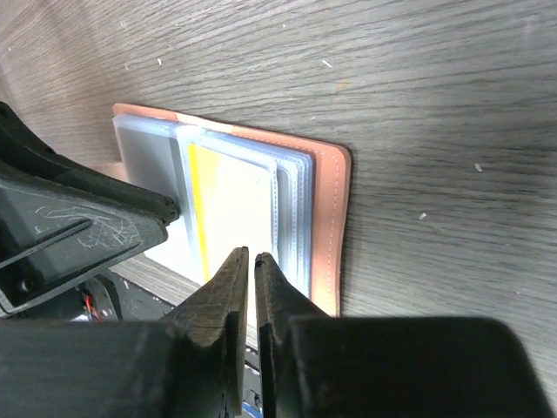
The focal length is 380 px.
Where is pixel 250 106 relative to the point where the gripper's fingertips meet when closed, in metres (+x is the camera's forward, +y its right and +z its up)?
(0.008, -0.001, 0.062)

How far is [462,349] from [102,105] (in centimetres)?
26.3

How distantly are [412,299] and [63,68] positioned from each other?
0.276 metres

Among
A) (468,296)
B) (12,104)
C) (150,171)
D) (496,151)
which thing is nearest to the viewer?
(496,151)

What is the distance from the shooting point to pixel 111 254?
0.582ft

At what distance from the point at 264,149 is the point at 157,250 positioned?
14.5cm

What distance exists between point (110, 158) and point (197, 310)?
0.716 ft

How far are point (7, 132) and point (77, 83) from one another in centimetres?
8.2

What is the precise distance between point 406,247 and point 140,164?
0.156m

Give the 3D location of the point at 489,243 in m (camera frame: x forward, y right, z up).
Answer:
(0.113, 0.062, -0.010)

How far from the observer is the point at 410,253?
132 mm

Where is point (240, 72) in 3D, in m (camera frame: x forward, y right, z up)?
(0.153, -0.016, 0.055)

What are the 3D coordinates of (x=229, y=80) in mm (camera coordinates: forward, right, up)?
(158, -21, 54)

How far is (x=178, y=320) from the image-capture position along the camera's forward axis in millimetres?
76

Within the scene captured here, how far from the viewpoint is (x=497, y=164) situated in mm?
104

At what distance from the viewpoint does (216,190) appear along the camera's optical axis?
176 millimetres

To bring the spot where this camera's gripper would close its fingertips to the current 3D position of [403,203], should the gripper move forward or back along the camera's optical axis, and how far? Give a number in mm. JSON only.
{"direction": "back", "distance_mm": 22}

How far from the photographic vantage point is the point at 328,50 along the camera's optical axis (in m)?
0.124

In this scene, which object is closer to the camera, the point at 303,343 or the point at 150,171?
the point at 303,343

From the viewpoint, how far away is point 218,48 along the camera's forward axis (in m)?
0.155

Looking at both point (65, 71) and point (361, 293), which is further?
point (65, 71)

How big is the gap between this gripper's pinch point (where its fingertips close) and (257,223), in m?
0.021

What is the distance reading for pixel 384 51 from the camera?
0.368 ft

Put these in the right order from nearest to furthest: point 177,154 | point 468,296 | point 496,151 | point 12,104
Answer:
1. point 496,151
2. point 468,296
3. point 177,154
4. point 12,104

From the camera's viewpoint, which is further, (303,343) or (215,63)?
(215,63)

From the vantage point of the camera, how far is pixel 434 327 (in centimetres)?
3.4

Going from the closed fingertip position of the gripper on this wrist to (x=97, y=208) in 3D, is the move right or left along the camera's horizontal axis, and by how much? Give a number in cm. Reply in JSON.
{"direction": "left", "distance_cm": 7.2}
